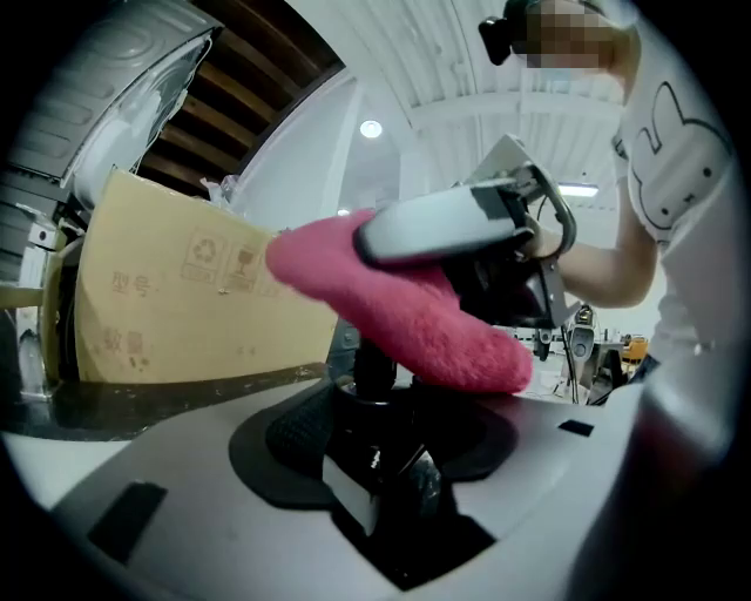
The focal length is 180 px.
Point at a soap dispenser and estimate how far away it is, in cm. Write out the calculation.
Pixel: (372, 369)
Endpoints: (353, 367), (395, 373)
Span in the image = sqrt((395 - 353)^2 + (373 - 367)^2) = 42 px
Actual span ≈ 1.7 cm
Depth = focal length * actual span / span in the image = 180 * 1.7 / 42 = 7.3 cm
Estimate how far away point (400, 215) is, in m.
0.087
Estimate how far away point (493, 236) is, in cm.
9.0
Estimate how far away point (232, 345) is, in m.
0.240
